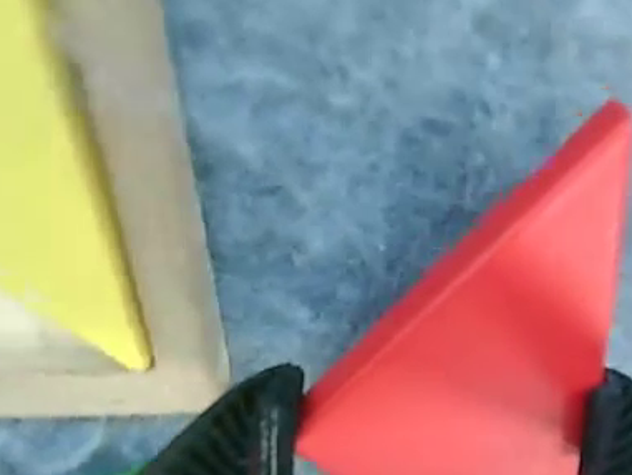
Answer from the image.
the surface at x=249, y=97 depth (centimetres) ... 11.5
measured depth of the surface at x=340, y=37 (centimetres) ... 10.9
direct distance the surface at x=614, y=440–the surface at x=340, y=37 (centimetres) ... 7.0
